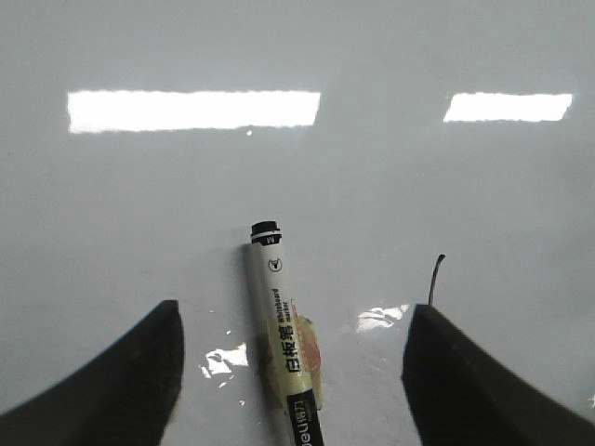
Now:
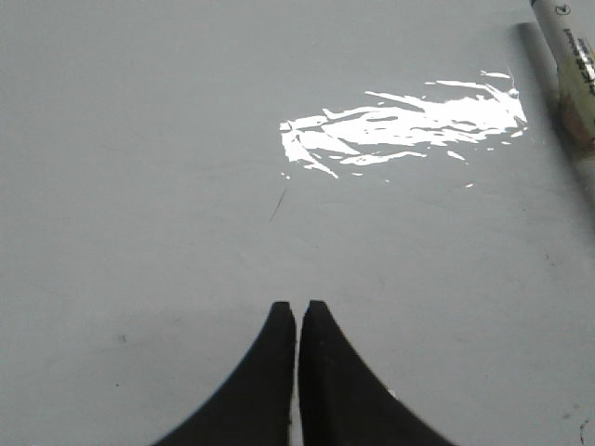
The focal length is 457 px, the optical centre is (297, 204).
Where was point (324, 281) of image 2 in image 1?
out of view
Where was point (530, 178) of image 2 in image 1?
[229, 437]
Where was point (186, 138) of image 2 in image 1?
out of view
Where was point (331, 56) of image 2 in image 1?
[10, 290]
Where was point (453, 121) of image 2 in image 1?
hidden
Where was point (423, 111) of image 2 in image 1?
hidden
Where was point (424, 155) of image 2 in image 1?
hidden
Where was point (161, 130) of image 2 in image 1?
out of view
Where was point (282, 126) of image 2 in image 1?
out of view
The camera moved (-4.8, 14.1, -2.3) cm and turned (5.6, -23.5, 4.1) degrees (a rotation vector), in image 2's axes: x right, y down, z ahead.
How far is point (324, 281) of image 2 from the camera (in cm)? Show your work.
Same point in image 1: out of view, so can't triangulate
Depth ≈ 20.5 cm
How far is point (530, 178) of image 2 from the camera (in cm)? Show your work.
Same point in image 1: (229, 437)
Lens distortion: small
Without the rotation = (229, 437) rotated by (-5.6, 23.5, -4.1) degrees = (442, 503)
Shift in y = 503 − 178 = 325 px
Pixels from centre = 503 − 204 = 299 px
Depth = (focal length × move down − pixels from centre × move ahead) ÷ shift = (457 × 14.1 − 299 × (-2.3)) ÷ 325 = (6443.7 − (-687.7)) ÷ 325 = 7131.4 ÷ 325 = 21.9 cm
